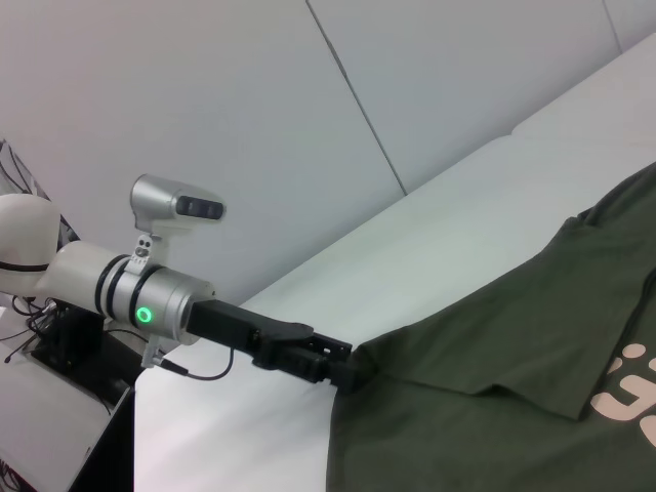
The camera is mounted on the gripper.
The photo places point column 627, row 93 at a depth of seventy-six centimetres.
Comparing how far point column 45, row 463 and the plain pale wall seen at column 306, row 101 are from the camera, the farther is point column 45, row 463.
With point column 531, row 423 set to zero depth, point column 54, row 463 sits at one hundred thirty centimetres.
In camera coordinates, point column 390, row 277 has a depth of sixty-six centimetres.
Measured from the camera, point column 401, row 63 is eighty-three centimetres away.
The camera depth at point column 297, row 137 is eighty-two centimetres.
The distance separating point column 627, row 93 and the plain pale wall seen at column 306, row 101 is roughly thirty-nine centimetres.
